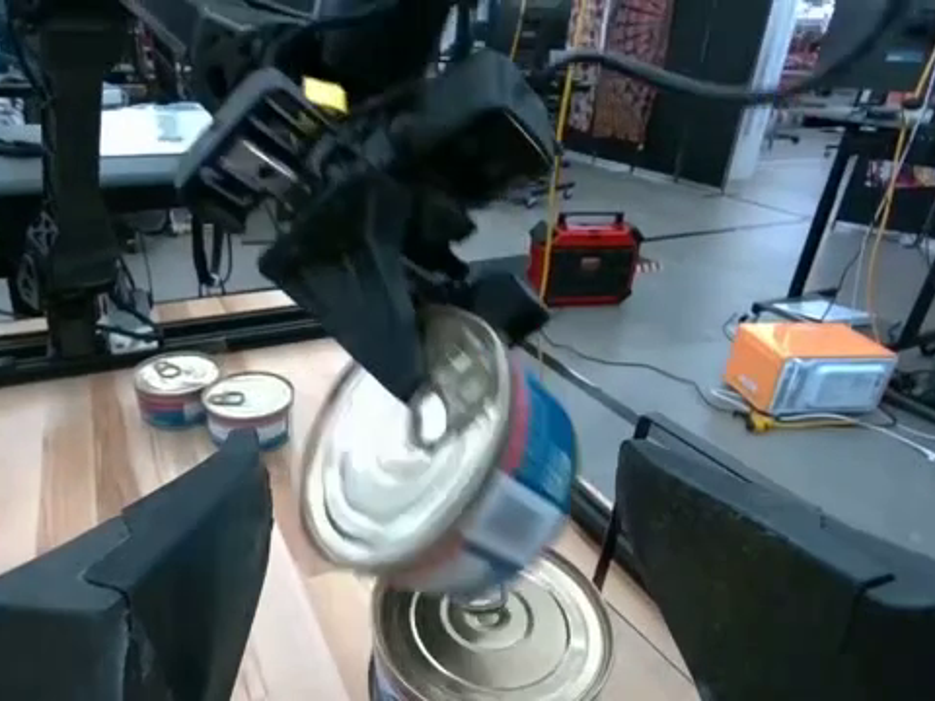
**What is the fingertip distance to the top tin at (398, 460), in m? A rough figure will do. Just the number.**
0.09

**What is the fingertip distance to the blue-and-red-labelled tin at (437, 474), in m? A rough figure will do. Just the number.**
0.07

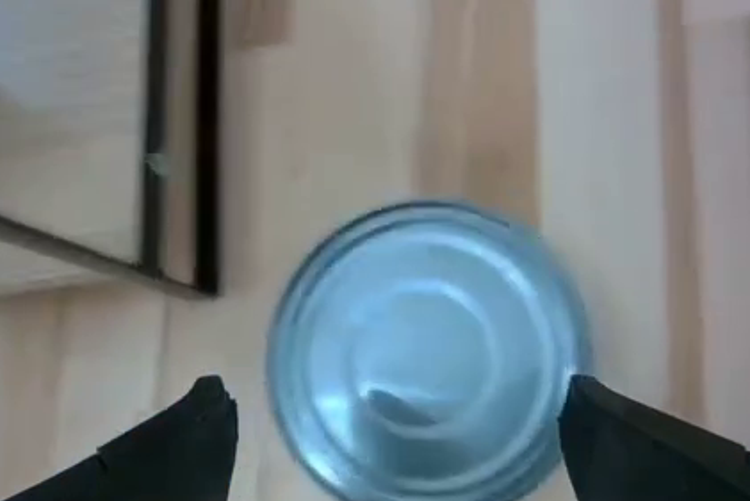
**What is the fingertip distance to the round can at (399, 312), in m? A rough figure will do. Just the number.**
0.08

